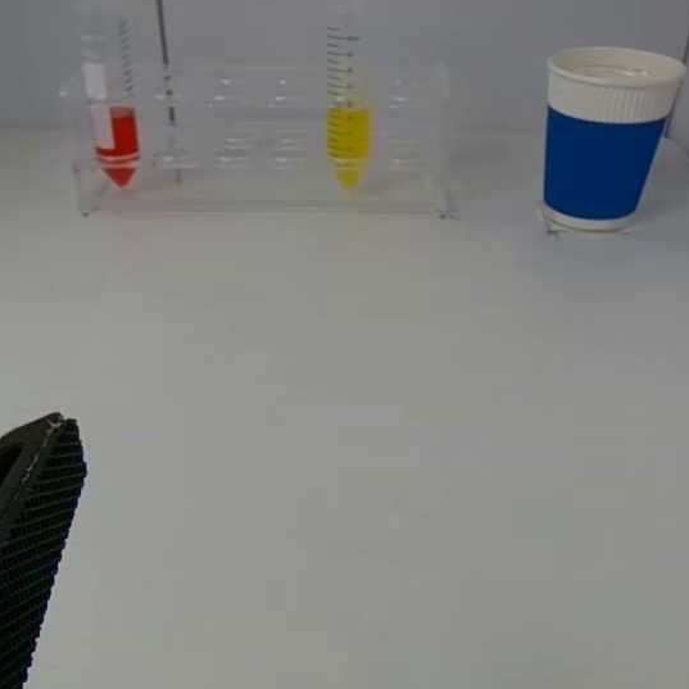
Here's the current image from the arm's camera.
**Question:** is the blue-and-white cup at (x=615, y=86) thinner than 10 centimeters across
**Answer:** Yes.

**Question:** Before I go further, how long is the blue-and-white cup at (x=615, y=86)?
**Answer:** 10.9 centimeters.

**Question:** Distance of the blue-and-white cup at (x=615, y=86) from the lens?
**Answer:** 45.5 centimeters.

